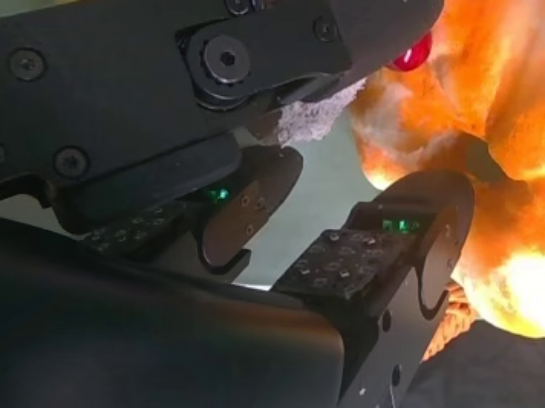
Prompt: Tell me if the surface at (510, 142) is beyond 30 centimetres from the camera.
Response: no

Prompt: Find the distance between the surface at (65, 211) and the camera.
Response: approx. 7.6 centimetres

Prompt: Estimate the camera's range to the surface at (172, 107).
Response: approx. 7.9 centimetres

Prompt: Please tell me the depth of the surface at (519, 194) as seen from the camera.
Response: approx. 14.5 centimetres

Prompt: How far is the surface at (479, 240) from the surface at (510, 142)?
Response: approx. 3.7 centimetres

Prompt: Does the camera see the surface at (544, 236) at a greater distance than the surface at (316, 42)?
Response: yes

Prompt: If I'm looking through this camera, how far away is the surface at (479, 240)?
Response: approx. 15.6 centimetres

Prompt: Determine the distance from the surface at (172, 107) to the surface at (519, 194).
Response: approx. 10.1 centimetres

